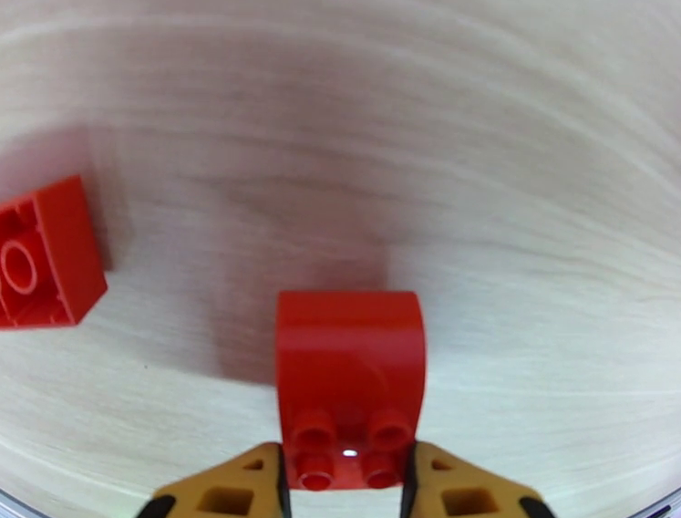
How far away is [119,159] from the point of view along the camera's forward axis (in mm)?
79

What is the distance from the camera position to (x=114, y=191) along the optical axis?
0.268 ft

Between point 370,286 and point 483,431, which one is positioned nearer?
point 370,286

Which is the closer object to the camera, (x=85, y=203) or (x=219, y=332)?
(x=85, y=203)

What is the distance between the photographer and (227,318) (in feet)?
0.320

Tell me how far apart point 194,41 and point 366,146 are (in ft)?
0.155

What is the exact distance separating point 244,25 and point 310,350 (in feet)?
0.235

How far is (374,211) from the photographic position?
9.0cm

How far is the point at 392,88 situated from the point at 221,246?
0.178ft

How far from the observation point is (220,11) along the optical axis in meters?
0.068

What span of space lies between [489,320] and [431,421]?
4.2 cm

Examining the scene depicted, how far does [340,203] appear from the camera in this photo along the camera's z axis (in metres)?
0.089

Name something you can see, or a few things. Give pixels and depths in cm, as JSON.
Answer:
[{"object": "red curved lego", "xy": [350, 372], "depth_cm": 7.6}]

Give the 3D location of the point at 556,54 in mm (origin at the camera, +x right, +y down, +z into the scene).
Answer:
(56, -54, 76)

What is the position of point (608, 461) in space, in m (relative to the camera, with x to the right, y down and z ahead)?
(0.160, 0.118, 0.157)

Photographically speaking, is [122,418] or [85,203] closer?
[85,203]

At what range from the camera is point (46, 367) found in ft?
0.328

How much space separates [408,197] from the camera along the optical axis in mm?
89
